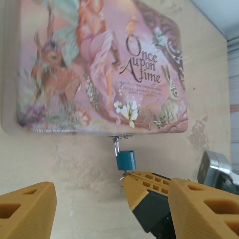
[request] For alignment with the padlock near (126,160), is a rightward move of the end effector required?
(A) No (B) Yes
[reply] B
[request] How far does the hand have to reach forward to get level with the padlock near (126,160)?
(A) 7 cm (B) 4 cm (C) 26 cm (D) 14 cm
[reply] D
